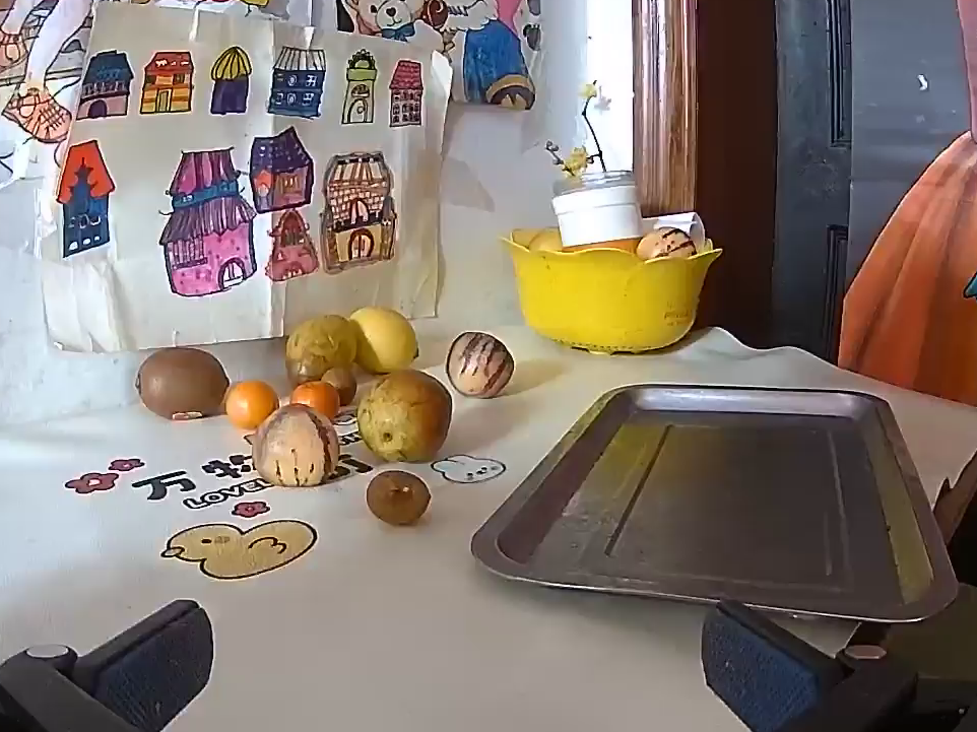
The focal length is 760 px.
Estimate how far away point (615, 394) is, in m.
0.53
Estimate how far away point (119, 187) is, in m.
0.48
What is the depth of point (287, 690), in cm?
23.8
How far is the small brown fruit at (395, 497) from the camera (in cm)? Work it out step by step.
Real span ≈ 3.0 cm
Opposite edges: (366, 488), (427, 508)
Span in pixels = sqrt((427 - 366)^2 + (508 - 488)^2) = 64 px
Depth = focal length * real span / span in pixels = 760 * 3.0 / 64 = 35.6 cm
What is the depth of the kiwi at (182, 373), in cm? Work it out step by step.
Real span ≈ 4.9 cm
Opposite edges: (182, 347), (182, 419)
Span in pixels = 419 - 347 = 72 px
Depth = focal length * real span / span in pixels = 760 * 4.9 / 72 = 51.7 cm
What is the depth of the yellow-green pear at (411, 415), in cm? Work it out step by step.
Real span ≈ 5.2 cm
Opposite edges: (356, 415), (451, 415)
Span in pixels = 451 - 356 = 95 px
Depth = focal length * real span / span in pixels = 760 * 5.2 / 95 = 41.6 cm
